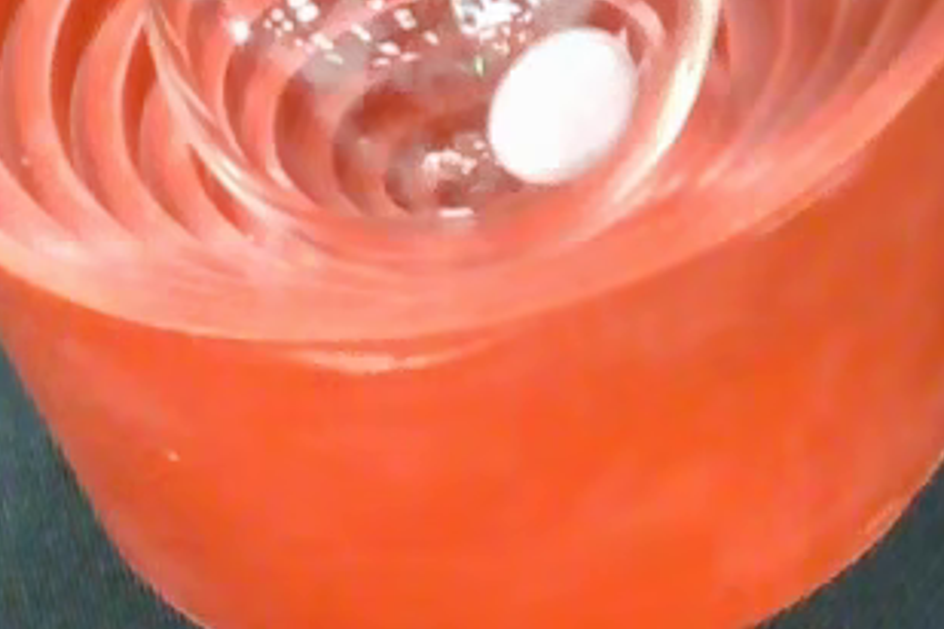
Q1. What depth would a depth sensor at the camera report for the small white stir bar located at [563, 111]? Measure in millimeters.
A1. 142

Q2. For a two-finger grasp, how wide is the small white stir bar located at [563, 111]? Measure in millimeters.
A2. 13

